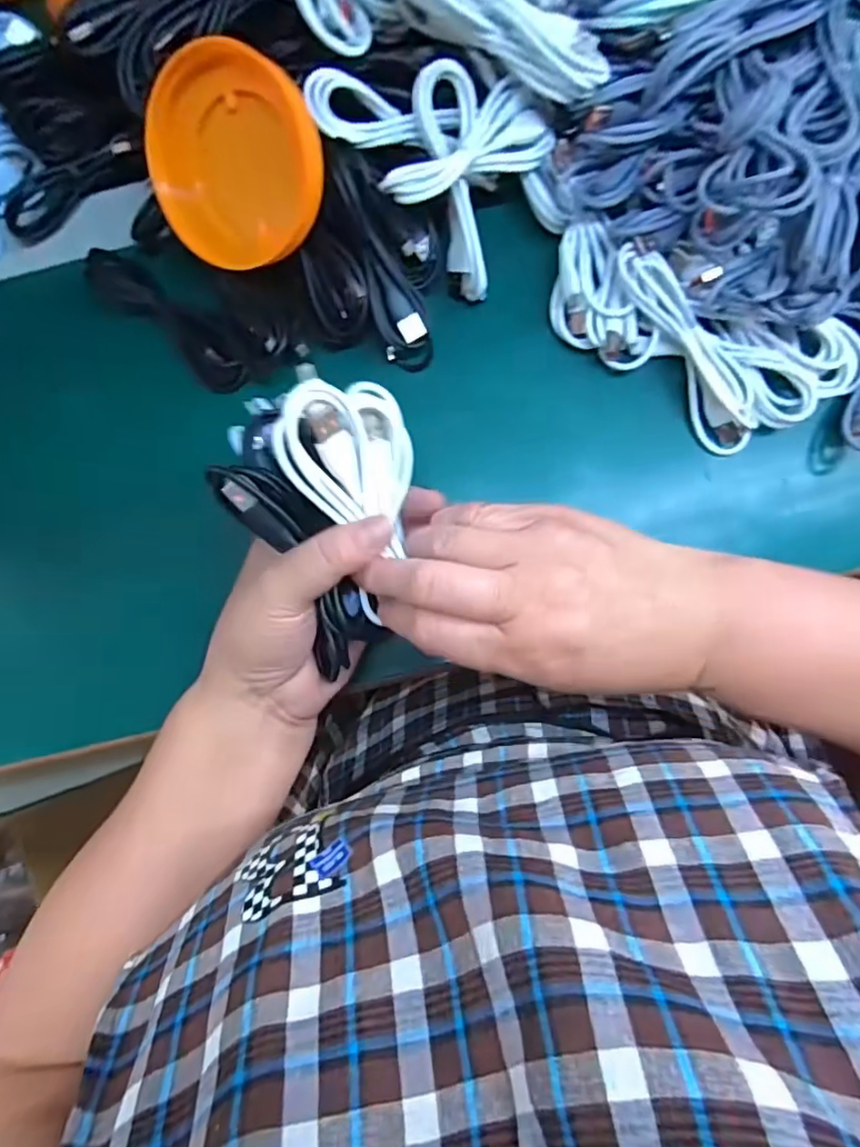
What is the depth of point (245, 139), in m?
0.31
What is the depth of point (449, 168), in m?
0.30
